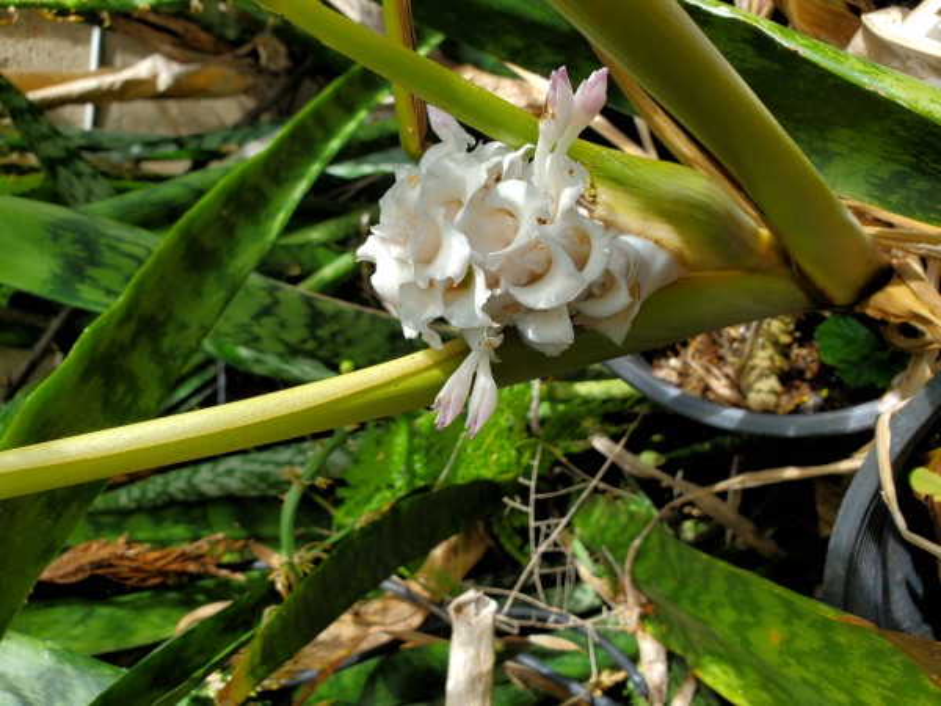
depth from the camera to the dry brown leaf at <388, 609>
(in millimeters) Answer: Roughly 851 millimeters.
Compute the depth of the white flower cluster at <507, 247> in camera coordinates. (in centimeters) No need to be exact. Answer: 51 centimeters.
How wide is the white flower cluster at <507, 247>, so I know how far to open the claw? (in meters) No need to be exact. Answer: About 0.14 meters, judging by the image.
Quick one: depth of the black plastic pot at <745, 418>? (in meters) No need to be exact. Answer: Close to 0.74 meters.
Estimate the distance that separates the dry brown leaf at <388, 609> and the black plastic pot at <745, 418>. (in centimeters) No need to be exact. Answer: Approximately 26 centimeters.
